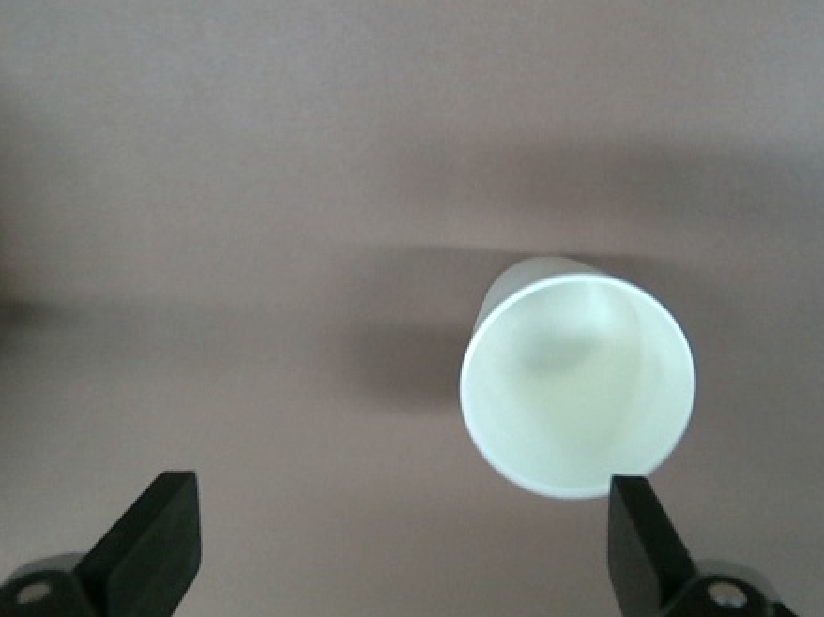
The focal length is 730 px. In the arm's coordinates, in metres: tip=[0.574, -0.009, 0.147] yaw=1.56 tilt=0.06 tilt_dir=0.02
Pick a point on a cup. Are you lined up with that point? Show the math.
Cup: at (562, 355)
Going straight down, the gripper lands at: (424, 333)
Offset right in the image: about 0.059 m
Offset up in the image: about -0.011 m
Image right, in the arm's axes = (cos(yaw), sin(yaw)) = (cos(1.56), sin(1.56)) = (0.011, 1.000)
Image up, in the arm's axes = (-sin(yaw), cos(yaw)) = (-1.000, 0.011)
Move = offset right * image right + offset up * image up = 0.059 * (0.011, 1.000) + (-0.011) * (-1.000, 0.011) = (0.012, 0.059) m
Goal = tip + move = (0.574, -0.009) + (0.012, 0.059) = (0.586, 0.050) m
Length of the move = sqrt(0.012^2 + 0.059^2) = 0.060 m
Lined up (within 0.02 m)? 0.060 >= 0.02, so no
